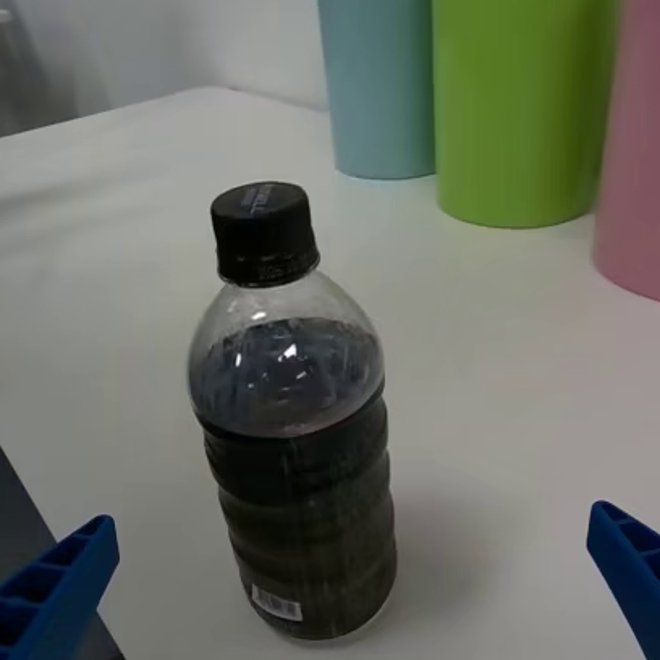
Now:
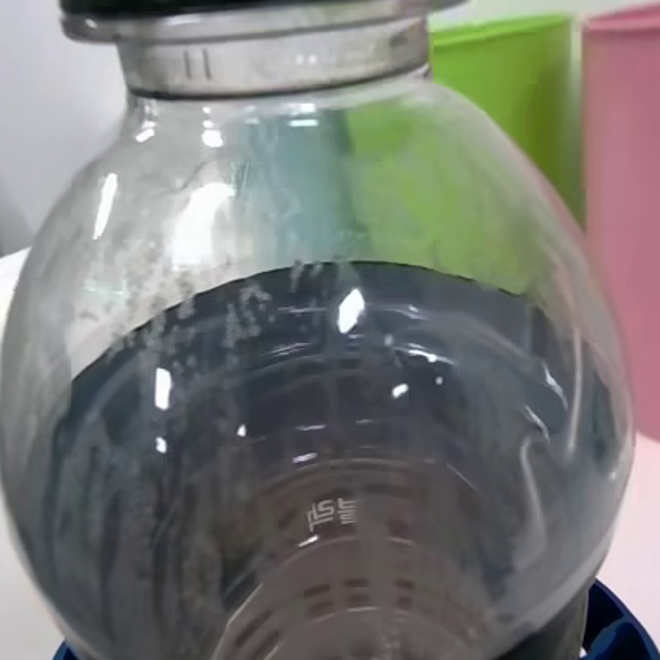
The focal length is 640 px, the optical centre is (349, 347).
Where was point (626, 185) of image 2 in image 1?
[638, 85]
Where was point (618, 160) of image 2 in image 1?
[635, 65]
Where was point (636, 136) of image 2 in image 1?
[650, 46]
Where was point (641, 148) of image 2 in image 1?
[652, 55]
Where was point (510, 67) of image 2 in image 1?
out of view
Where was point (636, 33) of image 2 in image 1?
out of view
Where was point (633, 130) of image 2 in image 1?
[648, 41]
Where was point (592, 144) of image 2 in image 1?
[619, 51]
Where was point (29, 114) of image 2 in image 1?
out of view
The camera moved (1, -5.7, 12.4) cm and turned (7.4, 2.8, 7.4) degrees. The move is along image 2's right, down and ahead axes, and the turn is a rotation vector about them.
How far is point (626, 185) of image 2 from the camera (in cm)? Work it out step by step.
Same point in image 1: (638, 85)
Lens distortion: small
With the camera's turn undone = (638, 85) rotated by (-7.4, -2.8, -7.4) degrees = (561, 151)
Shift in x = 561 - 626 = -65 px
Pixels from centre = 561 - 349 = 212 px
Depth = (focal length × move right - pixels from centre × move ahead) / shift = (640 × 1 - 212 × 12.4) / (-65) = (640 - 2628.8) / (-65) = -1988.8 / (-65) = 30.6 cm
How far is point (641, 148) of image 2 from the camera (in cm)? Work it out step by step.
Same point in image 1: (652, 55)
Lens distortion: small
With the camera's turn undone = (652, 55) rotated by (-7.4, -2.8, -7.4) degrees = (569, 123)
Shift in x = 569 - 641 = -72 px
Pixels from centre = 569 - 349 = 220 px
Depth = (focal length × move right - pixels from centre × move ahead) / shift = (640 × 1 - 220 × 12.4) / (-72) = (640 - 2728) / (-72) = -2088 / (-72) = 29.0 cm
